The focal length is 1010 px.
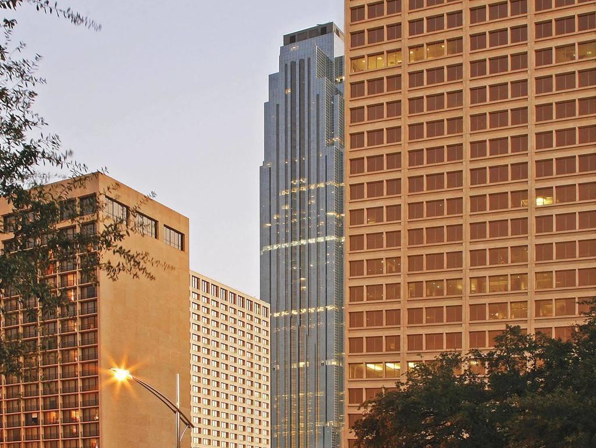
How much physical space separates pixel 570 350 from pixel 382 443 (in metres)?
12.4

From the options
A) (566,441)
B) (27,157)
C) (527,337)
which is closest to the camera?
(27,157)

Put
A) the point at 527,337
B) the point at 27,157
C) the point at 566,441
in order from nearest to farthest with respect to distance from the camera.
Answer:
the point at 27,157 → the point at 566,441 → the point at 527,337

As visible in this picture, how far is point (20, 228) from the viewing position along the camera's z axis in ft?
49.9

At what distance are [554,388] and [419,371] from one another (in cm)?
943

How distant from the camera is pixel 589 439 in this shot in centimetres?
4680

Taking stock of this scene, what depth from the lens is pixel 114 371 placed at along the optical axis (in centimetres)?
4319

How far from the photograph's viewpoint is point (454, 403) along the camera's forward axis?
5864 centimetres

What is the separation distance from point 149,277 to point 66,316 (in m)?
1.99

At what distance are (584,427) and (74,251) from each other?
37082 mm

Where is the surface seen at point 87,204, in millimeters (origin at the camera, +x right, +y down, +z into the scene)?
(-3437, -321, 16438)

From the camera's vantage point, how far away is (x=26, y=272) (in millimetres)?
14368

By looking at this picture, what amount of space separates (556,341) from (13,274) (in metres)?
49.7

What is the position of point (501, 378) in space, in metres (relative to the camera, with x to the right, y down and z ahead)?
(11.98, 9.11, 59.96)

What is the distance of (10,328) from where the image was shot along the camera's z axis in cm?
1536

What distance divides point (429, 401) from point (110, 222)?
44752mm

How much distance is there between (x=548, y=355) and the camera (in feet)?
191

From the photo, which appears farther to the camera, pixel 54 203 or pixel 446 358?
pixel 446 358

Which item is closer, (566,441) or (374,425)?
(566,441)

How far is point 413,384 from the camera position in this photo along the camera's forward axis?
61.9m

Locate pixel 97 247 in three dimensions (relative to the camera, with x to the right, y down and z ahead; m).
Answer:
(-3.30, 0.39, 16.58)

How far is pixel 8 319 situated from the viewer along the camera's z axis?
15.8m
